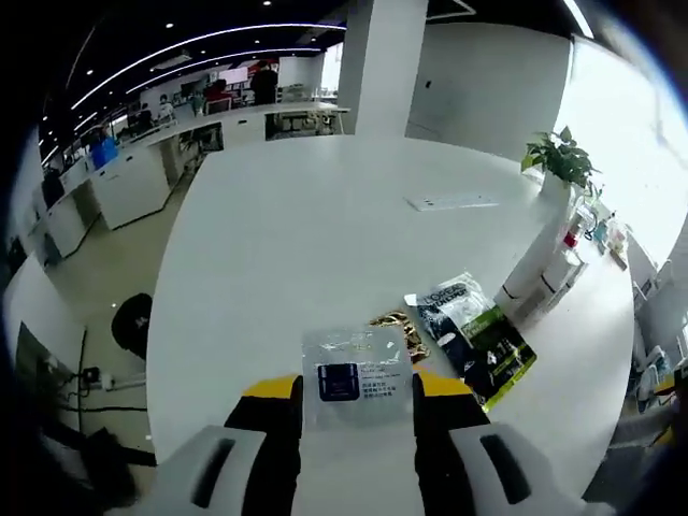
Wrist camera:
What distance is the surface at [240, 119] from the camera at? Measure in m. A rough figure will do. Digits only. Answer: 1.43
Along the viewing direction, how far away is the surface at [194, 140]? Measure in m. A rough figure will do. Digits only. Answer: 2.11
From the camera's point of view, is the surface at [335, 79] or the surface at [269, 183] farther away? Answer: surface at [335, 79]
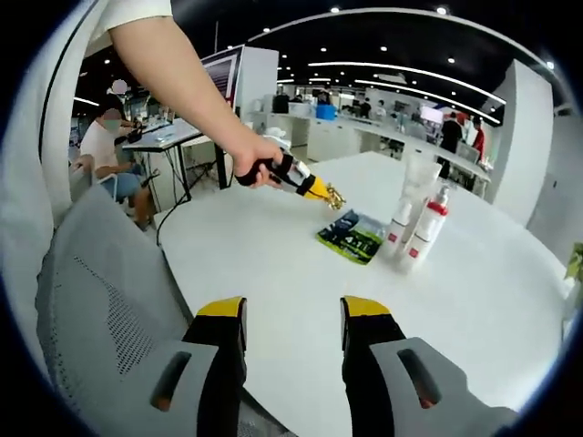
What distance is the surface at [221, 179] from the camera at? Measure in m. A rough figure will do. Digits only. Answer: 0.73
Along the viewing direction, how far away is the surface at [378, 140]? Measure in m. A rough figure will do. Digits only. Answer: 3.04
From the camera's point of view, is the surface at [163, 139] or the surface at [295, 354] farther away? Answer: surface at [163, 139]
